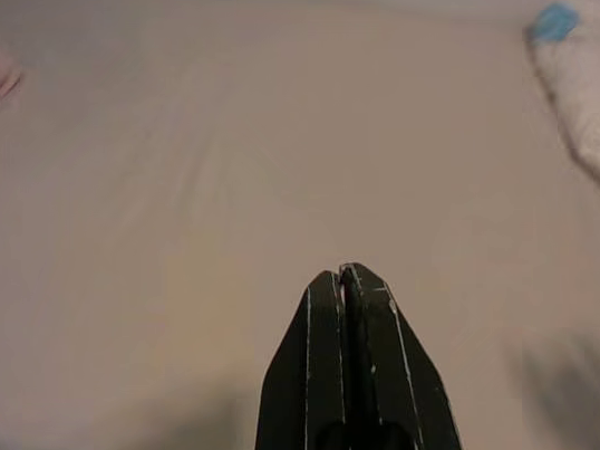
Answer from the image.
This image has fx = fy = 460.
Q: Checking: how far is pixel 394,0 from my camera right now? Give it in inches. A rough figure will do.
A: 34 inches
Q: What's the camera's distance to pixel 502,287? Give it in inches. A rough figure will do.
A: 17 inches
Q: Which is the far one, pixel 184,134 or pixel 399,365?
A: pixel 184,134
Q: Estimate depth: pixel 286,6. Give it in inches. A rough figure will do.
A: 34 inches
